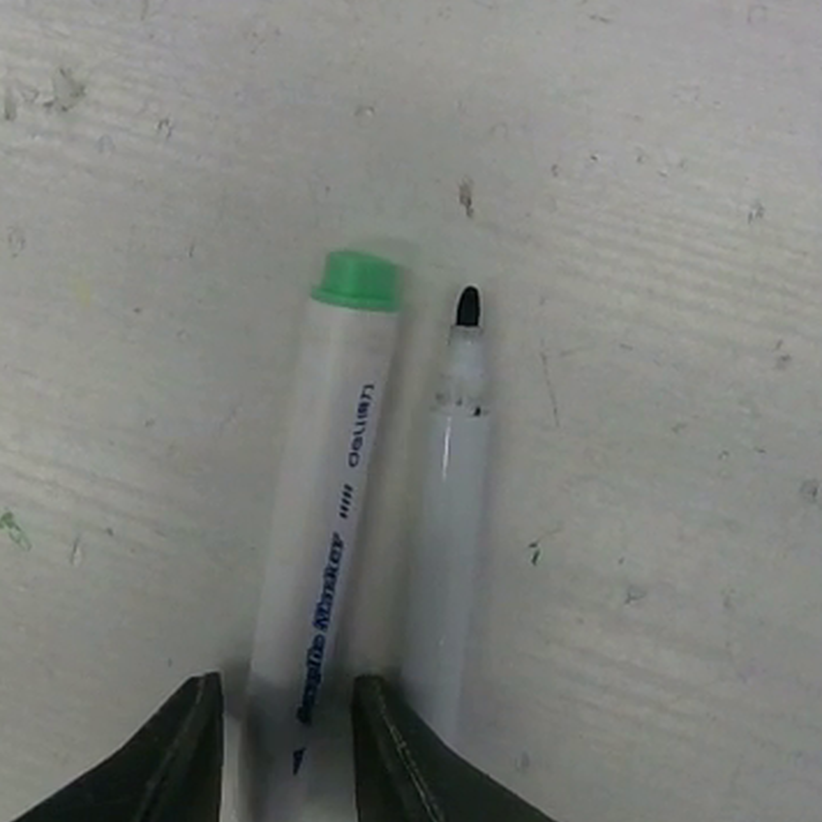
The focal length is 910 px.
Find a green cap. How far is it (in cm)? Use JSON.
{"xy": [359, 280], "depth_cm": 12.5}
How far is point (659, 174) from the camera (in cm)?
12.3
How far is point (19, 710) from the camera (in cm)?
16.1
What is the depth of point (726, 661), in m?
0.14
